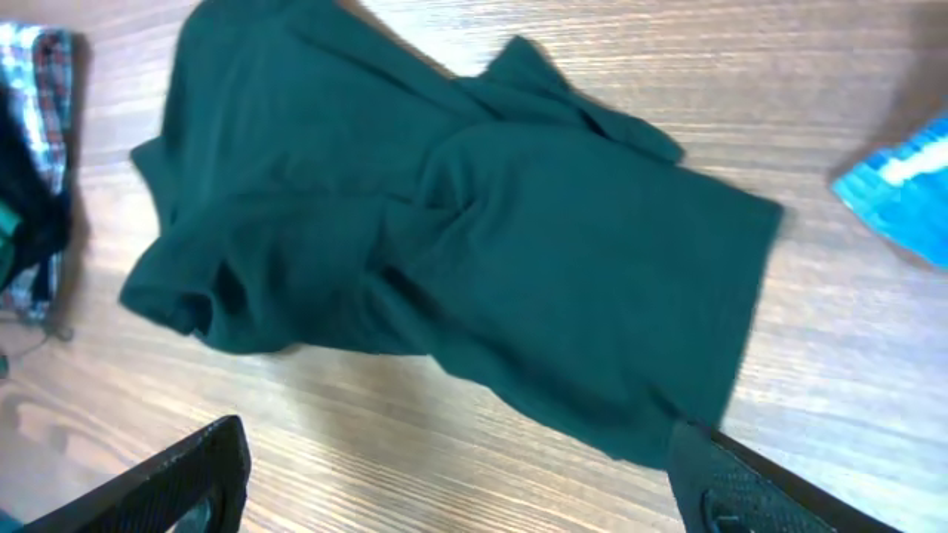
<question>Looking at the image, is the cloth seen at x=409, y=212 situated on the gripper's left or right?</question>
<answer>Left, no doubt.</answer>
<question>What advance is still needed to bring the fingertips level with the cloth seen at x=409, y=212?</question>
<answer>About 29.7 cm, forward only.</answer>
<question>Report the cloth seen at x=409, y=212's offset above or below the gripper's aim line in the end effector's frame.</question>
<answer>It's 5.0 cm down.</answer>
